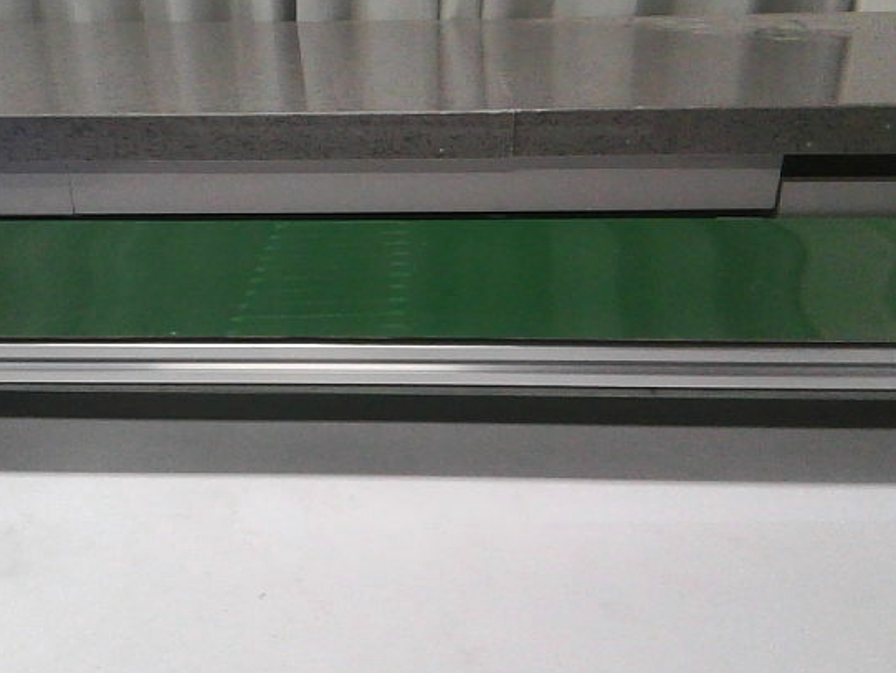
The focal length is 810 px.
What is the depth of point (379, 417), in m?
0.421
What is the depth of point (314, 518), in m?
0.353
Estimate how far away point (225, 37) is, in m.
1.326
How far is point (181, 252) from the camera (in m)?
0.449
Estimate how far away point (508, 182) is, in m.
0.680
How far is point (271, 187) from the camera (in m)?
0.692
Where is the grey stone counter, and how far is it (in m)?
(843, 85), 1.203 m
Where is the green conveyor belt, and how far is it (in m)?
(703, 280), 0.404 m
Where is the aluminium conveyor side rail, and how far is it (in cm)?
(275, 366), 36.7 cm
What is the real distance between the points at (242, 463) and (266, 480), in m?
0.019
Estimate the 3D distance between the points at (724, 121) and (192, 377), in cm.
47.6
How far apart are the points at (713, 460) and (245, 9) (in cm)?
110.6
